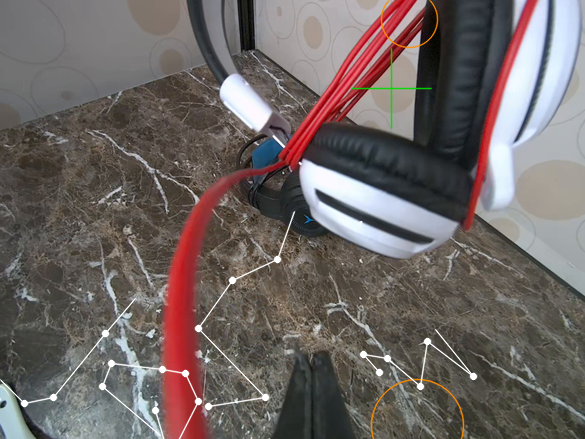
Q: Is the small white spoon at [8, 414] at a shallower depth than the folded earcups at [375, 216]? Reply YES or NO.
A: NO.
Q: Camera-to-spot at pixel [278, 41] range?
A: 667 millimeters.
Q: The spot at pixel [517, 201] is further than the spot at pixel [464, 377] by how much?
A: 114 millimeters.
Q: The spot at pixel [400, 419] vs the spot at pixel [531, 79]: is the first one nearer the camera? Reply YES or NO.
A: NO.
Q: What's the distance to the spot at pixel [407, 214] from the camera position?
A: 117 millimeters.
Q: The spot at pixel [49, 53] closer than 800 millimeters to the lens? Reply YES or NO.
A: YES.
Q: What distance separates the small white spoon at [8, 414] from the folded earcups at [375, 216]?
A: 398 millimeters.
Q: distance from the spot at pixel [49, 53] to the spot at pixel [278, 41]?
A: 461 millimeters.
